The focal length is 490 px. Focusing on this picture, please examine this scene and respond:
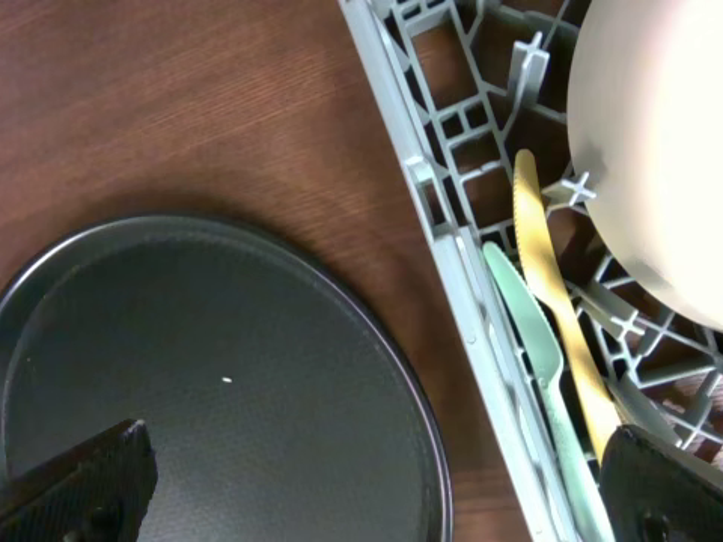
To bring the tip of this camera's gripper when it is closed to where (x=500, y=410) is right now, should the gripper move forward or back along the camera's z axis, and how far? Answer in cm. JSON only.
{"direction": "forward", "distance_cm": 9.0}

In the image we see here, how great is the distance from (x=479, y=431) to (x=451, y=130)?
0.176m

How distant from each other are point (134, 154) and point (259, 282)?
0.126m

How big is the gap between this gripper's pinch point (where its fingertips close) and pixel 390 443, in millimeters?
220

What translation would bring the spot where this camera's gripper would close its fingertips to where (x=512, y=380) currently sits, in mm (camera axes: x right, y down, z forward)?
(61, 12, 110)

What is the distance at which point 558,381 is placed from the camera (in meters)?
0.248

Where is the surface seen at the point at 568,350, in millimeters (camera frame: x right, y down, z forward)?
(106, 40, 245)

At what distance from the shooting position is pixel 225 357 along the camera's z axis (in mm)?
328

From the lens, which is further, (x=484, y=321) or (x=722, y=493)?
(x=484, y=321)

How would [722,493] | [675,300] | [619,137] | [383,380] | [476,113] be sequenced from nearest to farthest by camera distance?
[722,493] < [619,137] < [675,300] < [476,113] < [383,380]

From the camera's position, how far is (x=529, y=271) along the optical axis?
0.244 meters

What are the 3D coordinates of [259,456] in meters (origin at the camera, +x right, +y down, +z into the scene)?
(-0.068, 0.125, 0.329)

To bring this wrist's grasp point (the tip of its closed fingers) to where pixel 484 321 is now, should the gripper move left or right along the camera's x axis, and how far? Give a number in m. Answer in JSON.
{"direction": "right", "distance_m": 0.045}

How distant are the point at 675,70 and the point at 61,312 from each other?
0.393 metres

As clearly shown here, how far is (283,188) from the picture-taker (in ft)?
1.012

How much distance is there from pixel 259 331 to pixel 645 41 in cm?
25.5

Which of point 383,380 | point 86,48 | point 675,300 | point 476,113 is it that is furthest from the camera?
point 86,48

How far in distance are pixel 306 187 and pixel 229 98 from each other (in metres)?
0.077

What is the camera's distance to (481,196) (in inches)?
10.58

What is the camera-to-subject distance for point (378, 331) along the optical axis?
284mm

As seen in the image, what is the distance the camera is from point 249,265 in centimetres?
31.5

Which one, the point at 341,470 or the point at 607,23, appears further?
the point at 341,470

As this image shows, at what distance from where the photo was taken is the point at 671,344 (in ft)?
0.805

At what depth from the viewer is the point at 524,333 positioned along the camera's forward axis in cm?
24.8

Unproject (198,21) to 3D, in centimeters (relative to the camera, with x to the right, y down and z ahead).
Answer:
(-10.4, -15.9, 31.3)

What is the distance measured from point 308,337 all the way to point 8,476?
0.281 metres

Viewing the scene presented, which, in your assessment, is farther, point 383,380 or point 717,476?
point 383,380
